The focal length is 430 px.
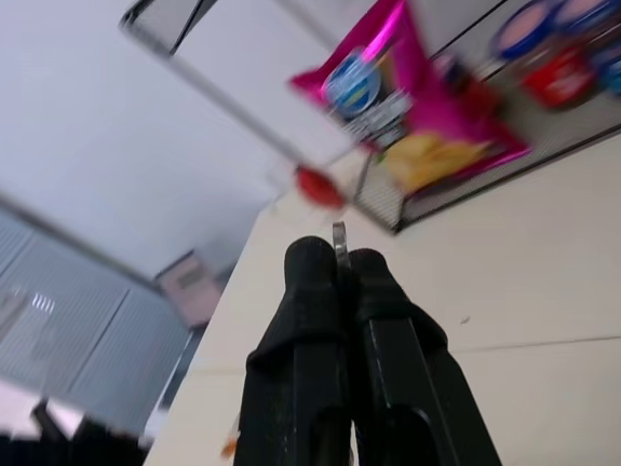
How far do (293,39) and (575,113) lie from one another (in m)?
0.404

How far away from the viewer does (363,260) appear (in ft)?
0.308

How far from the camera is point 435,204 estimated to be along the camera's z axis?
0.463m

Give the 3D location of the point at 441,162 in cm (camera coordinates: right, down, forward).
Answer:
(12.8, -7.0, 42.6)

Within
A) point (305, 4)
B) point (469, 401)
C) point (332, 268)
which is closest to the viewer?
point (469, 401)

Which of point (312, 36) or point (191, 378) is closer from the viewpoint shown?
point (312, 36)

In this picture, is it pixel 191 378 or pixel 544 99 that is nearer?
pixel 544 99

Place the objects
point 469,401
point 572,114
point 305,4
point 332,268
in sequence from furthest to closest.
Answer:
1. point 305,4
2. point 572,114
3. point 332,268
4. point 469,401

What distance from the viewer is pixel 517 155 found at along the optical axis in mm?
401

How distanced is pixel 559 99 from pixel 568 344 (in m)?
0.228

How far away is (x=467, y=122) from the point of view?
15.48 inches

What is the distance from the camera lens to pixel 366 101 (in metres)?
0.397

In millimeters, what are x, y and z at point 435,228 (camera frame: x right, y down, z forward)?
(128, -5, 443)

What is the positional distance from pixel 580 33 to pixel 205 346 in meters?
0.699

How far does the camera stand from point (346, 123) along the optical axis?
1.404 feet

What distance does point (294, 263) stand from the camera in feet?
0.304

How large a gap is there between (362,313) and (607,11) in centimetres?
34.9

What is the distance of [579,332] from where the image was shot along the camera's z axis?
0.270m

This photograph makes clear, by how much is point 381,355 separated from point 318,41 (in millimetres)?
635

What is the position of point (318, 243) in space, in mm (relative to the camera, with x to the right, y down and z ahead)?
(2, 2, 99)

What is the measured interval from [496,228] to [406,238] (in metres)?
0.111

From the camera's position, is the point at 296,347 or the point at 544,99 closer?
the point at 296,347

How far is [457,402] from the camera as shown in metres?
0.061
